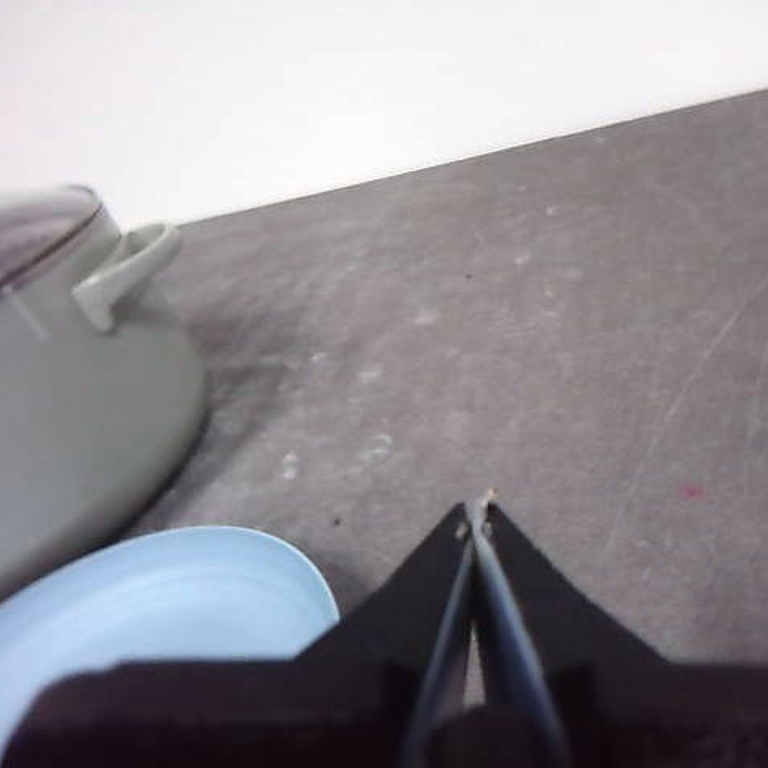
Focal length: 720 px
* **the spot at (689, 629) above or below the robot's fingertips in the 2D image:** below
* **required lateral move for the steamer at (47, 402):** left
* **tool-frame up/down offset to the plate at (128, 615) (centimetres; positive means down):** 13.4
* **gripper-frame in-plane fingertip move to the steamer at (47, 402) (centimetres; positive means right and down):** (-18.5, 5.0)
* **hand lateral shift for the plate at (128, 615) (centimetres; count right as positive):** -14.8
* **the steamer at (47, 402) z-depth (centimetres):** 31.5
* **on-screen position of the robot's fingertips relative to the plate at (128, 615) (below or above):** above
